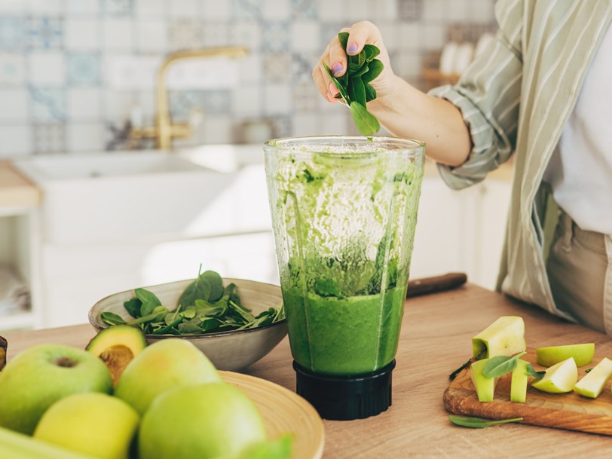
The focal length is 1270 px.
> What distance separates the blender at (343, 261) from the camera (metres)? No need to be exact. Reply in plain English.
The camera sees the blender at (343, 261) at a depth of 1.07 metres.
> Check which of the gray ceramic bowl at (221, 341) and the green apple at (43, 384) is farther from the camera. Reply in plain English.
Of the gray ceramic bowl at (221, 341) and the green apple at (43, 384), the one with the larger depth is the gray ceramic bowl.
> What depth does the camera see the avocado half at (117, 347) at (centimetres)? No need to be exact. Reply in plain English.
The avocado half at (117, 347) lies at roughly 107 centimetres from the camera.
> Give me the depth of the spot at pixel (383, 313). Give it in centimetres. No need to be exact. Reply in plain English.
Along the camera's viewing axis, the spot at pixel (383, 313) is 109 centimetres out.
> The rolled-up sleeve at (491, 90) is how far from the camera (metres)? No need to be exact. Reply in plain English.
The z-distance from the camera to the rolled-up sleeve at (491, 90) is 1.57 metres.
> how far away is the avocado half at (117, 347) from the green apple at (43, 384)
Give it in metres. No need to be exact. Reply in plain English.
distance from the green apple at (43, 384) to the avocado half at (117, 347) is roughly 0.14 metres
